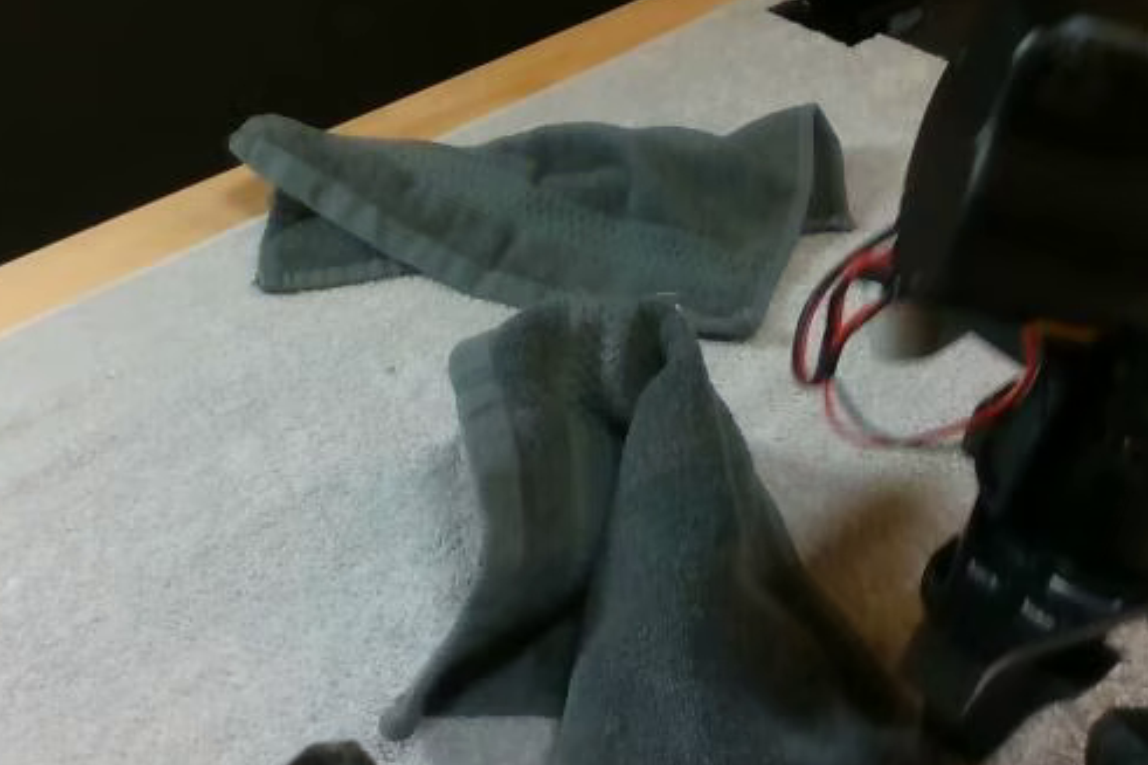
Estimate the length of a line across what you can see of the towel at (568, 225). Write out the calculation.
Real span ≈ 28.7 cm
Opposite edges: (266, 231), (848, 220)
Span in pixels = √((848 - 266)² + (231 - 220)²) = 582 px
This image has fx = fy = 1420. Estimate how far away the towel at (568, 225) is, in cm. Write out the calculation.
Depth = focal length × real span / span in pixels = 1420 × 28.7 / 582 = 70.0 cm
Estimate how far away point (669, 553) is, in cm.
47.7
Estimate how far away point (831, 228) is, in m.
0.705
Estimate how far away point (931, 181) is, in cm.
30.0
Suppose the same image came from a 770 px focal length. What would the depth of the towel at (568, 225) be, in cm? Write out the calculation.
Depth = focal length × real span / span in pixels = 770 × 28.7 / 582 = 38.0 cm
